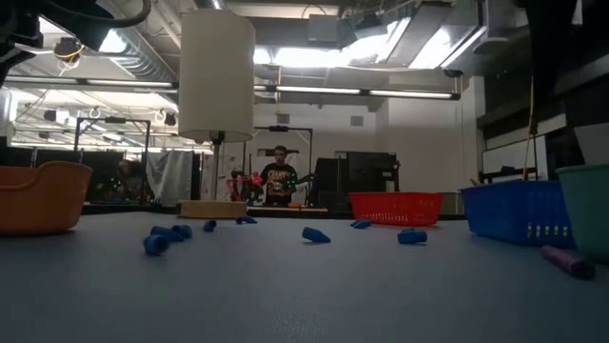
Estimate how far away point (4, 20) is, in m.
0.176
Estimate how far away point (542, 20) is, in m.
0.166
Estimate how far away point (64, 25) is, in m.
0.240
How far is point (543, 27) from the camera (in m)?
0.166
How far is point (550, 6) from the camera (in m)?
0.162
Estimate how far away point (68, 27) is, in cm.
24.2
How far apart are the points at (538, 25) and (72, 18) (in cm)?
31.8
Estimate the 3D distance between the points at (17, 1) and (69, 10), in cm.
3.0
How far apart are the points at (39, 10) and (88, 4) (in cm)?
3.2
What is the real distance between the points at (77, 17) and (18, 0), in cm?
3.4
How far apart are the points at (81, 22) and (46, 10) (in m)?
0.022
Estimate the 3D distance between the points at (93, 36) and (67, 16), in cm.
2.0
